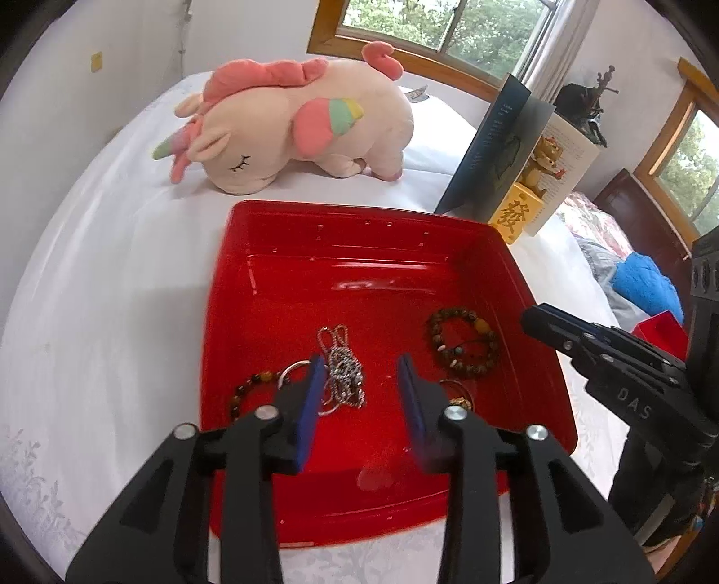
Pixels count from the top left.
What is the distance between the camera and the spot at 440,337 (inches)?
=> 9.4 in
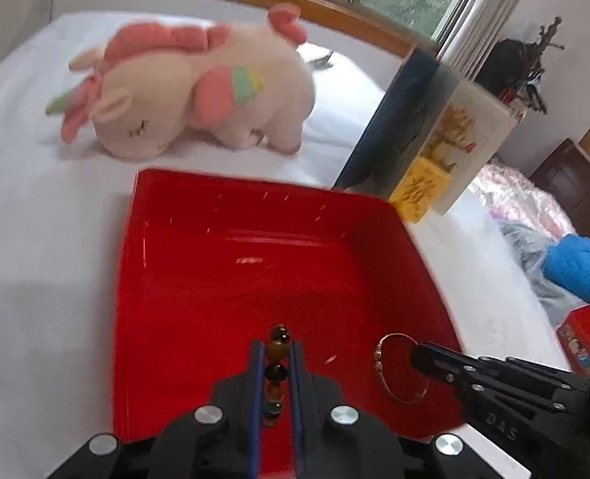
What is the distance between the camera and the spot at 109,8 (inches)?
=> 45.2 in
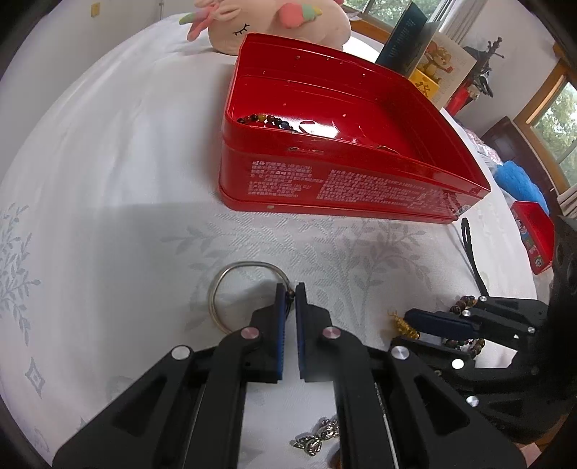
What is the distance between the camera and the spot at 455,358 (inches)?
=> 3.5 in
